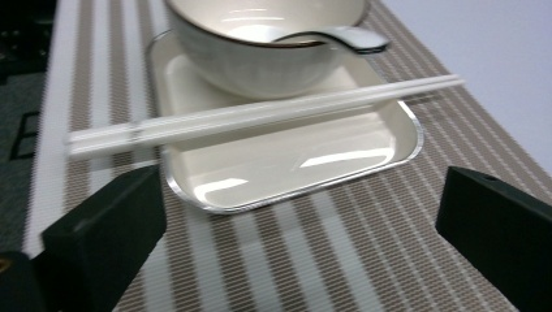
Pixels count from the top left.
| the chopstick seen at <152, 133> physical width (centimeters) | 1.3 |
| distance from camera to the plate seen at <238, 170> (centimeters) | 16.3 |
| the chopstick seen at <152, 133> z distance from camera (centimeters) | 14.4 |
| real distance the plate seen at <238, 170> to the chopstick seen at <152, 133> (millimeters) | 50 |
